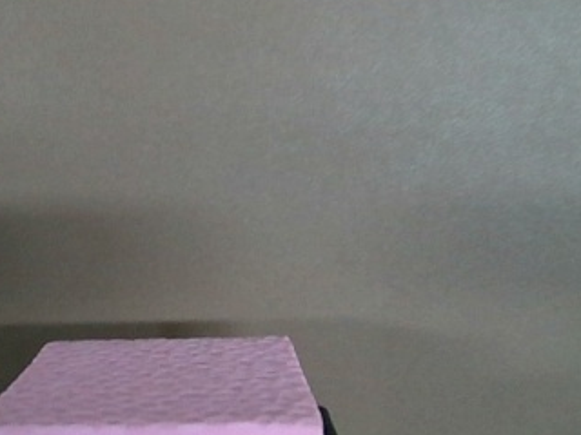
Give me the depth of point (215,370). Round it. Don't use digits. six inches
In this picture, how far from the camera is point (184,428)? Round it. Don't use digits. five inches
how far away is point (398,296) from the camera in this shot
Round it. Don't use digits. nine inches
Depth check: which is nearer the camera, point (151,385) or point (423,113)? point (151,385)
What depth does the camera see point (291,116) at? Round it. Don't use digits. eight inches
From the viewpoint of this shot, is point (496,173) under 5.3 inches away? no
